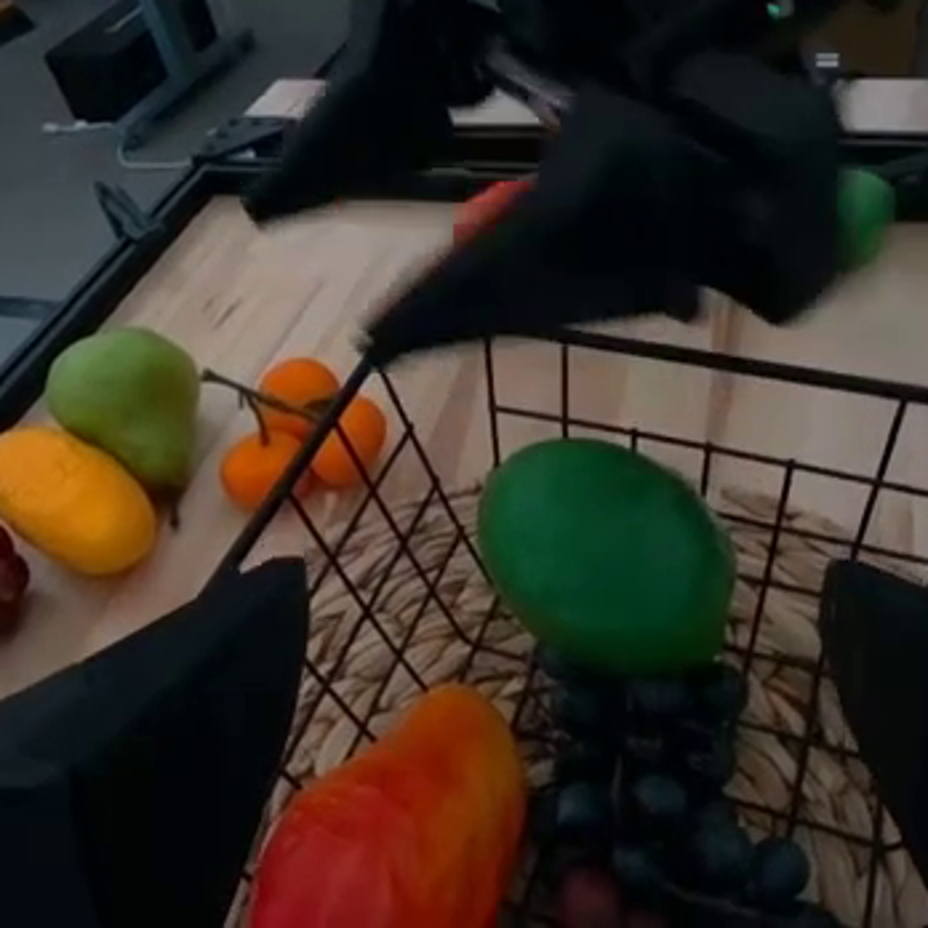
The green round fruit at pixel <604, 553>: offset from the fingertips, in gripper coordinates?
Right by 0.016 metres, down by 0.045 metres, forward by 0.106 metres
